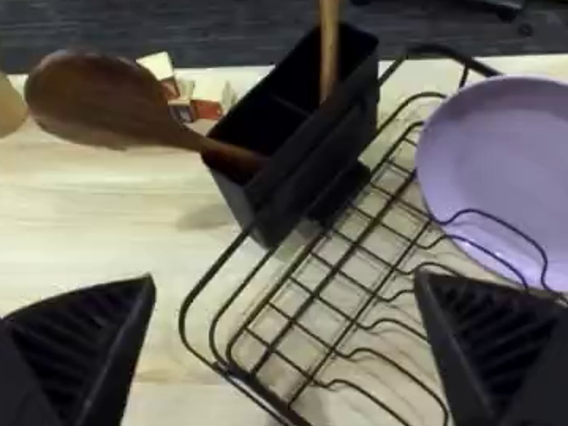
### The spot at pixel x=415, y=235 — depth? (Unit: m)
The camera is separated from the spot at pixel x=415, y=235 by 0.493 meters.

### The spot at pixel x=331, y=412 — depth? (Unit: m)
The camera is separated from the spot at pixel x=331, y=412 by 0.433 meters.

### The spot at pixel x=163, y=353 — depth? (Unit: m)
The camera is separated from the spot at pixel x=163, y=353 by 0.464 meters.

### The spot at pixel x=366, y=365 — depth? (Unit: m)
The camera is separated from the spot at pixel x=366, y=365 by 0.446 meters.

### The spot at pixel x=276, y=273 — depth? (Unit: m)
The camera is separated from the spot at pixel x=276, y=273 by 0.492 meters.

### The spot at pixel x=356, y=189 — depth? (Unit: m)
The camera is separated from the spot at pixel x=356, y=189 by 0.478 meters.

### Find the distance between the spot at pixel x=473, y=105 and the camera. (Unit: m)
The camera sees the spot at pixel x=473, y=105 at a depth of 0.407 meters.

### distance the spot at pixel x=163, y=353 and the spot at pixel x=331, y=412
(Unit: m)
The spot at pixel x=331, y=412 lies at a distance from the spot at pixel x=163, y=353 of about 0.142 meters.

